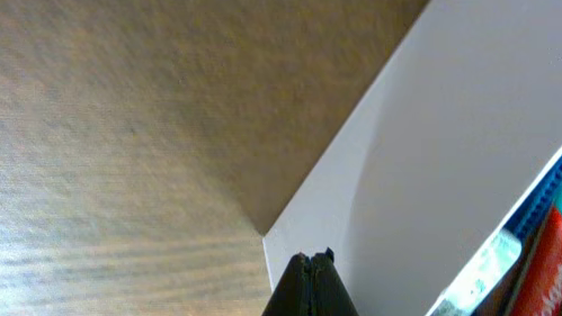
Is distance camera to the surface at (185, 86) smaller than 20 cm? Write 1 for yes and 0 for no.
1
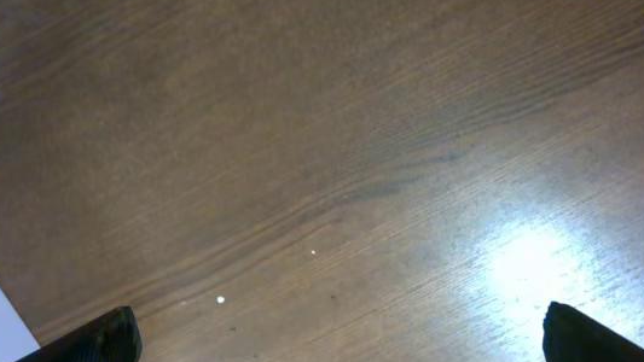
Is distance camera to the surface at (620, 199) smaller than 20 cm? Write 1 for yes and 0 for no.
0
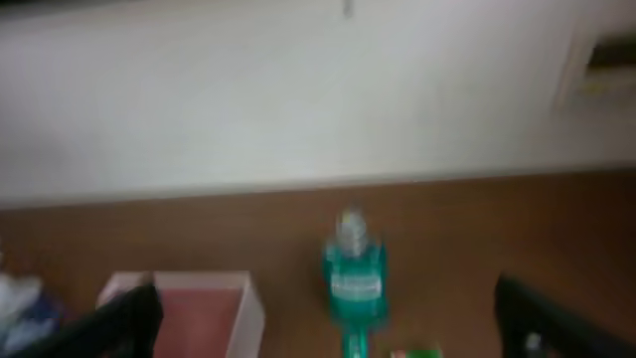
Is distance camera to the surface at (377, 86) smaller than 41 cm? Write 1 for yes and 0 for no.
0
